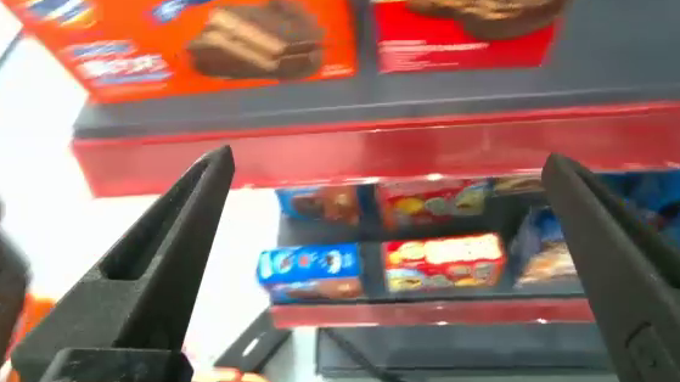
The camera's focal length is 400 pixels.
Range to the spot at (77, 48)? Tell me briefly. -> From the viewpoint of this photo, the spot at (77, 48) is 22.3 cm away.
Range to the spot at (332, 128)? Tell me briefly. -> From the viewpoint of this photo, the spot at (332, 128) is 22.6 cm away.
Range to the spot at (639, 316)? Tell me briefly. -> From the viewpoint of this photo, the spot at (639, 316) is 7.9 cm away.
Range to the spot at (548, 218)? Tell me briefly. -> From the viewpoint of this photo, the spot at (548, 218) is 42.6 cm away.
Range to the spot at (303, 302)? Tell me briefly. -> From the viewpoint of this photo, the spot at (303, 302) is 55.0 cm away.
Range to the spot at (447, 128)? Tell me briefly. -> From the viewpoint of this photo, the spot at (447, 128) is 21.8 cm away.
